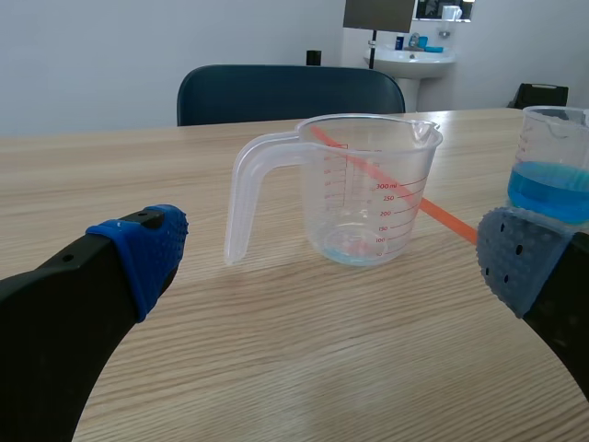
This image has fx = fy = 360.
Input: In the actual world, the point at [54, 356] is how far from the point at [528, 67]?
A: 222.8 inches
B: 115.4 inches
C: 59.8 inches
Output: B: 115.4 inches
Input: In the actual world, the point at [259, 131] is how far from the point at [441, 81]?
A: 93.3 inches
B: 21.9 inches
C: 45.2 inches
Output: A: 93.3 inches
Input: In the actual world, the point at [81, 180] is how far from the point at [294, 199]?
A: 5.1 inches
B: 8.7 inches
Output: B: 8.7 inches
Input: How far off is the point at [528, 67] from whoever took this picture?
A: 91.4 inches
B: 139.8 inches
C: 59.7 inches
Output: A: 91.4 inches
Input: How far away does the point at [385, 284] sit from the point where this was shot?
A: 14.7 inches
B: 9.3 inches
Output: B: 9.3 inches
